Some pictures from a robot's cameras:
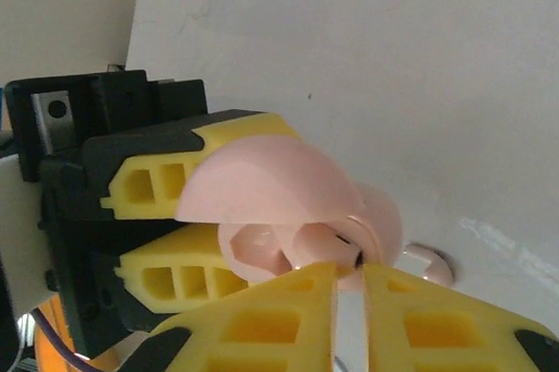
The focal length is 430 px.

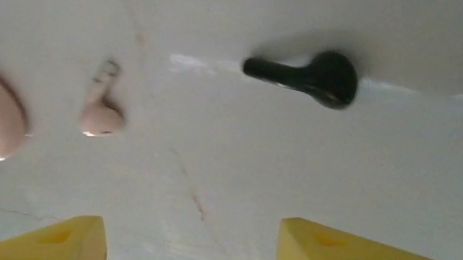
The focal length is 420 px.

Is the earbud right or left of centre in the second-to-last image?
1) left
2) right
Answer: 2
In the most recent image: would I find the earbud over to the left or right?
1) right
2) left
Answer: 2
